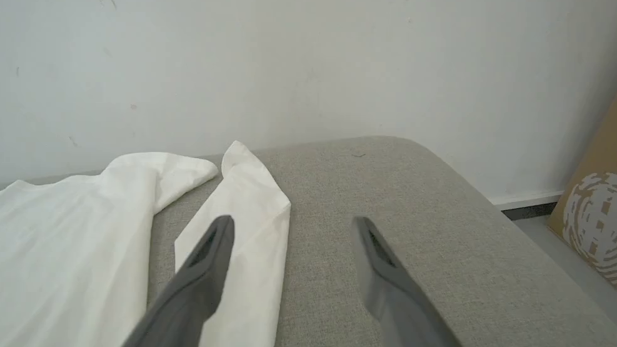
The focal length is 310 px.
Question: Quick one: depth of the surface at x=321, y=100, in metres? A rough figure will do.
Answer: approximately 0.55 m

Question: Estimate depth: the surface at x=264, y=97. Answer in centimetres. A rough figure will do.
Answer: approximately 53 cm

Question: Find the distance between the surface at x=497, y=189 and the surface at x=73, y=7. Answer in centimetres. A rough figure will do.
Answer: approximately 89 cm

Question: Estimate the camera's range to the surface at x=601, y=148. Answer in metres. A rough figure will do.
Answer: approximately 0.62 m

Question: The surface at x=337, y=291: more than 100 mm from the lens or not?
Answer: yes

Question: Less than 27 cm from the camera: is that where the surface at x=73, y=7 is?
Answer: no

